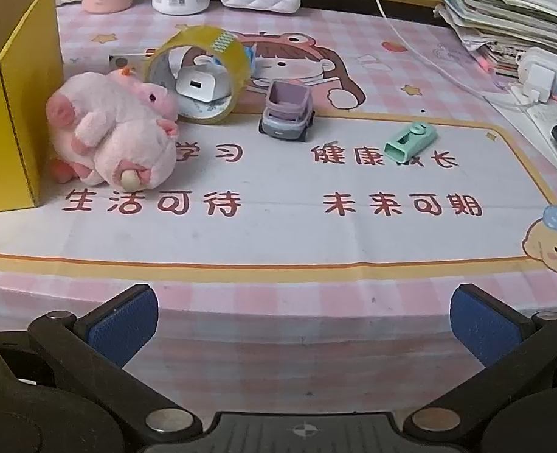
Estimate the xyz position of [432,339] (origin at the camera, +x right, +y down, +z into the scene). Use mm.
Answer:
(99, 76, 280)

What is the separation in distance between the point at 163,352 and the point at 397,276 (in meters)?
0.163

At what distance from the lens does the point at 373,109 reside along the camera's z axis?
17.87 inches

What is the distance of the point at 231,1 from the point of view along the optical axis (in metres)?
0.624

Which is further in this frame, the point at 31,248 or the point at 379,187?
the point at 379,187

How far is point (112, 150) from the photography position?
29.6 centimetres

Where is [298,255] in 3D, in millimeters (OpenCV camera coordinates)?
(13, 19, 303)

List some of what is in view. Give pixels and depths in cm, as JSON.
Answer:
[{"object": "white charger", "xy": [194, 84], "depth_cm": 40.8}, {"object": "pink plush pig", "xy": [110, 135], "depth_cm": 29.6}, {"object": "small purple toy car", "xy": [287, 115], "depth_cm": 37.9}, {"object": "pink checked tablecloth", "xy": [293, 293], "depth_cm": 28.0}]

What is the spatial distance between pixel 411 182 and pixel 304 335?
0.171 m

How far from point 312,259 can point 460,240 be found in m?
0.118

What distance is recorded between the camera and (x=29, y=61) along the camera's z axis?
29.3 centimetres

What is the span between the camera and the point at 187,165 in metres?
0.361

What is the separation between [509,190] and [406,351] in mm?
192

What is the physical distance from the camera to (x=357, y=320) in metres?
0.272

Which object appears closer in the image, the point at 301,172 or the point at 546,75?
the point at 301,172

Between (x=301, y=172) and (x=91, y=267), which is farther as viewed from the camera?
(x=301, y=172)

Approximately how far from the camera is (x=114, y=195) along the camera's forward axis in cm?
32.7

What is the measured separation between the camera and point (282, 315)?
0.269m
